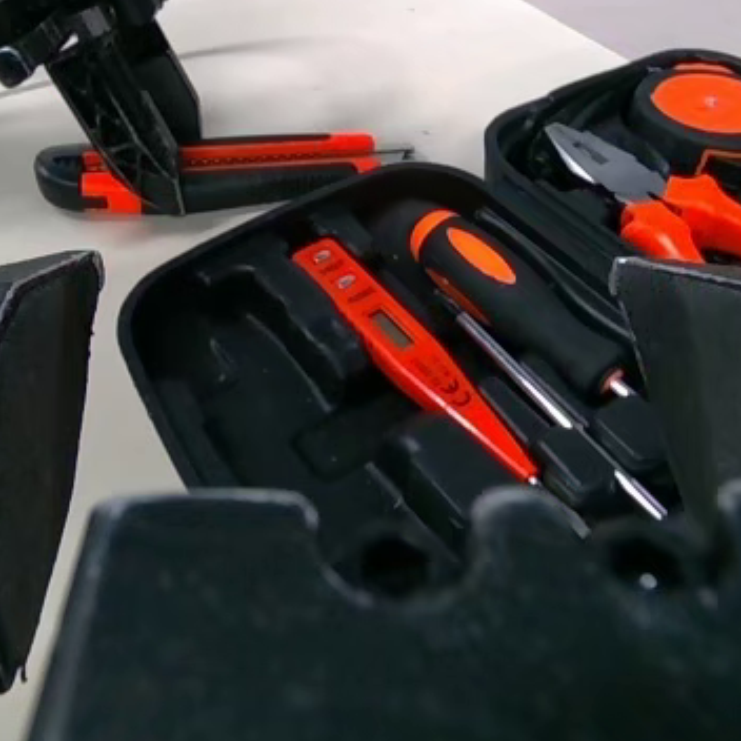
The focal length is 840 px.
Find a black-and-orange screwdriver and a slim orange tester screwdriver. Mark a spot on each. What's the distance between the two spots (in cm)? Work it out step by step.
Black-and-orange screwdriver: pixel (516, 302), depth ≈ 25.6 cm
Slim orange tester screwdriver: pixel (411, 356), depth ≈ 24.4 cm
Offset in the image plane ≈ 3.7 cm
Depth offset = 25.6 - 24.4 = 1.2 cm
Distance = sqrt(offset in the image plane^2 + depth offset^2) = sqrt(3.7^2 + 1.2^2) = 3.9 cm
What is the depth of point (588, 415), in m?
0.231
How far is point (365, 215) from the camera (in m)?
0.299
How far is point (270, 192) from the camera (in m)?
0.327
